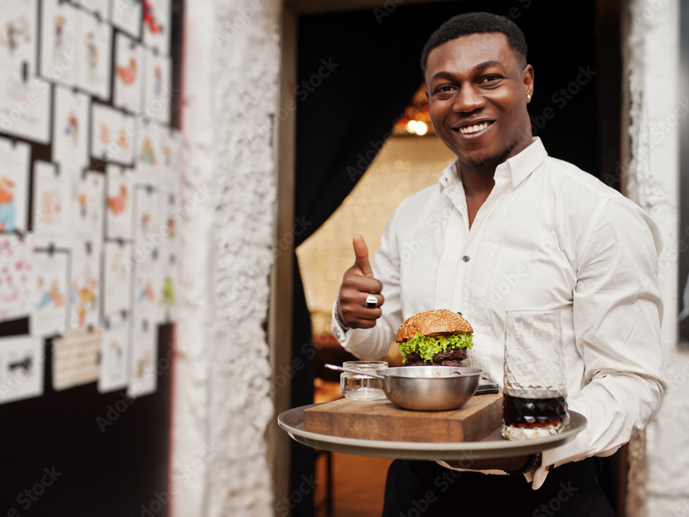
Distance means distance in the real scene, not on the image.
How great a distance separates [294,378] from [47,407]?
154 centimetres

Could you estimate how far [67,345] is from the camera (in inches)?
81.5

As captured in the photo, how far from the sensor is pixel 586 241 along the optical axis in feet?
4.12

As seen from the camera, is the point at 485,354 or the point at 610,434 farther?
the point at 485,354

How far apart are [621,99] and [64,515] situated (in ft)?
10.7

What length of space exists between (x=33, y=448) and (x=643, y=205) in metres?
2.46

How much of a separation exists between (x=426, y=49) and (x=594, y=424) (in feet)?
3.18

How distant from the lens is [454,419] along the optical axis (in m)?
0.92

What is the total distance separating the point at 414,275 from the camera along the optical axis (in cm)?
156

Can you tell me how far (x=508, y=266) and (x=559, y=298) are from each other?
0.13 metres

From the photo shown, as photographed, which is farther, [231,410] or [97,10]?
[231,410]

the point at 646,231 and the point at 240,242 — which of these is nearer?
the point at 646,231

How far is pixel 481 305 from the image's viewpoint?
1.40 metres

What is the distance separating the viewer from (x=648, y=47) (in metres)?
2.54

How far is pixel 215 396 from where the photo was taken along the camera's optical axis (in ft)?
9.00

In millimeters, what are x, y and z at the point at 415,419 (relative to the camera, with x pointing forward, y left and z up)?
(962, -112, -256)

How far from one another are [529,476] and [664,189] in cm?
179

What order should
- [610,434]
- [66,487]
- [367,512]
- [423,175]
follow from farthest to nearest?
[423,175] → [367,512] → [66,487] → [610,434]

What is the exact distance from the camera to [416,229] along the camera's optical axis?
66.6 inches

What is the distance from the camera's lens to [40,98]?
1.92 metres

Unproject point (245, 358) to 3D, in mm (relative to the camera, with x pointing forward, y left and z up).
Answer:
(2942, 481, -489)

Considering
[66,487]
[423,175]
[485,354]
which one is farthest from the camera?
[423,175]

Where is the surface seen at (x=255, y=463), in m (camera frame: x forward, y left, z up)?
(2.98, 0.44, -1.01)
